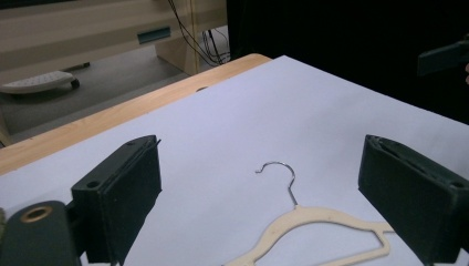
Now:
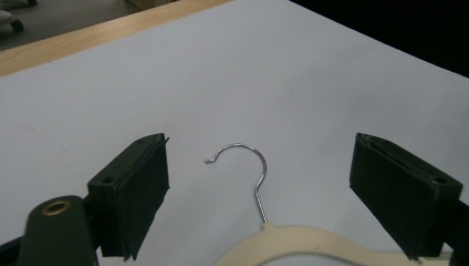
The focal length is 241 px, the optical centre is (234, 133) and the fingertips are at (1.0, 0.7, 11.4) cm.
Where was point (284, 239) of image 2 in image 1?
[309, 214]
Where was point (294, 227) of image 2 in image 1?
[315, 207]
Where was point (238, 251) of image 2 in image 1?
[281, 219]
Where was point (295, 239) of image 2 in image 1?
[316, 214]
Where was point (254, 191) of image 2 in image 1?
[288, 188]
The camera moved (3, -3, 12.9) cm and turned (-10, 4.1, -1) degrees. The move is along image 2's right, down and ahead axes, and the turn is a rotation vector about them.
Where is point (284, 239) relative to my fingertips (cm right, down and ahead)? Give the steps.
In image 1: (309, 214)
Lens distortion: small
With the camera's turn undone = (309, 214) rotated by (10, -4.1, 1) degrees = (287, 169)
Disparity in y = 169 - 239 = -70 px
Pixels from centre = 169 - 133 = 36 px
Depth = (focal length * move down - pixels from centre * move ahead) / disparity = (241 * (-3) - 36 * 12.9) / (-70) = (-723 - 464.4) / (-70) = -1187.4 / (-70) = 17.0 cm
Right of the camera = (x - centre x) * depth / focal length = (284 - 234) * 17.0 / 241 = 3.5 cm
Down from the camera = (y - centre y) * depth / focal length = (239 - 133) * 17.0 / 241 = 7.5 cm
From the fingertips = (right, down, depth) - fingertips = (3.5, 7.5, 17.0) - (1.0, 0.7, 11.4) = (2.5, 6.8, 5.6) cm
Would closing now pinch that exact spot? no
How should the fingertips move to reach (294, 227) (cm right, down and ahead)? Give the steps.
In image 1: (315, 207)
Lens distortion: small
With the camera's turn undone = (315, 207) rotated by (10, -4.1, 1) degrees = (293, 163)
Disparity in y = 163 - 227 = -64 px
Pixels from centre = 163 - 133 = 30 px
Depth = (focal length * move down - pixels from centre * move ahead) / disparity = (241 * (-3) - 30 * 12.9) / (-64) = (-723 - 387) / (-64) = -1110 / (-64) = 17.3 cm
Right of the camera = (x - centre x) * depth / focal length = (294 - 234) * 17.3 / 241 = 4.3 cm
Down from the camera = (y - centre y) * depth / focal length = (227 - 133) * 17.3 / 241 = 6.7 cm
From the fingertips = (right, down, depth) - fingertips = (4.3, 6.7, 17.3) - (1.0, 0.7, 11.4) = (3.3, 6.0, 5.9) cm
Would closing now pinch that exact spot? no
